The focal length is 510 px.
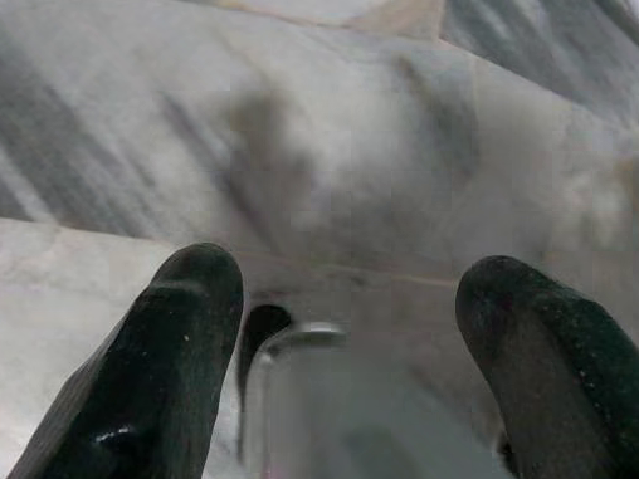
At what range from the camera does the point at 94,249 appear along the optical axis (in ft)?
2.038

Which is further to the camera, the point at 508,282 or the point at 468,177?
the point at 468,177

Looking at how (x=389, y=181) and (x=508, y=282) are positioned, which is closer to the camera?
(x=508, y=282)

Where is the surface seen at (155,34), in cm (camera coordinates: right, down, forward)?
(-20.9, -26.1, 64.6)

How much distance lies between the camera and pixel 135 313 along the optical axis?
7.1cm

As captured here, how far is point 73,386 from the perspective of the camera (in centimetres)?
6.1

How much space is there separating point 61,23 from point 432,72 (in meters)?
0.480

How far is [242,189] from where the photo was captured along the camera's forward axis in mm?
641

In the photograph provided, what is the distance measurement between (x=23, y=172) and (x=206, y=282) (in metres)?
0.646

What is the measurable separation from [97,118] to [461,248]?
486 mm

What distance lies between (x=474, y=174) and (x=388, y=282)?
0.183 meters

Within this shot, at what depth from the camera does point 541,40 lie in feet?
2.273

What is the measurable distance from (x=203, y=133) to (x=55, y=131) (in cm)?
18.1

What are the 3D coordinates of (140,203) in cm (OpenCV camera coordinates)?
(-22.1, -4.5, 63.0)

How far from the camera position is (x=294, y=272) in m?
0.639

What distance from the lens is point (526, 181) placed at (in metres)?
0.678

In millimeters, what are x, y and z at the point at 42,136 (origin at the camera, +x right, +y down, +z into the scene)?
(-342, -127, 626)

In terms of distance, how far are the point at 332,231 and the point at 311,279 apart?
6.5cm

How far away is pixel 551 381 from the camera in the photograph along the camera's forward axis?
69 mm

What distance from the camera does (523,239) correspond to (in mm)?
673
